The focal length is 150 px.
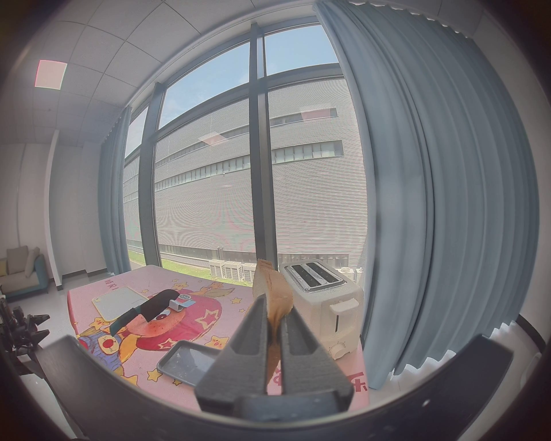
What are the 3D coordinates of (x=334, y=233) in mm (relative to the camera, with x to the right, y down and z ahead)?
(305, 66, 733)

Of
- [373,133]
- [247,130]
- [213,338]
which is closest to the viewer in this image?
[213,338]

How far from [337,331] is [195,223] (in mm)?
1124

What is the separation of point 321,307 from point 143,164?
5.893 feet

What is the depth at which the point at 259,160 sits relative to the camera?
736 mm

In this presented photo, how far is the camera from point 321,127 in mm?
665

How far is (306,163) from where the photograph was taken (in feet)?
2.390

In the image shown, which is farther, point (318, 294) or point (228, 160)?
point (228, 160)

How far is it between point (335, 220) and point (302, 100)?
0.674 m

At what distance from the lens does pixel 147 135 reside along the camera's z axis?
44.00 inches

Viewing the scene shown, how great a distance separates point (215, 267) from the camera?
3.418 feet

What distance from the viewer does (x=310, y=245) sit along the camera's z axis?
2.575 feet

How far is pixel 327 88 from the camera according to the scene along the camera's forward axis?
60.9cm

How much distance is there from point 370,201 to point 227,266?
944 millimetres

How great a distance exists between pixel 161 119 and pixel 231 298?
185.2 cm

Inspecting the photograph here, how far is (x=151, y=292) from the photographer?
425mm

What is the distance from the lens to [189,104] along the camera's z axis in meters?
0.965

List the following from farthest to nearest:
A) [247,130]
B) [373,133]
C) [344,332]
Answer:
[247,130]
[373,133]
[344,332]

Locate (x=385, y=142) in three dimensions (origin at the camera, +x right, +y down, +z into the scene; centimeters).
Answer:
(41.1, -28.8, 43.4)

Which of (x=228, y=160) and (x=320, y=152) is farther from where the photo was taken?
(x=228, y=160)

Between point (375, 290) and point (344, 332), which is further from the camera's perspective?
point (375, 290)

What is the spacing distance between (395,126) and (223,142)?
3.045ft

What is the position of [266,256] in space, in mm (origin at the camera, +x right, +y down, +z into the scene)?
(-45, 191, 775)
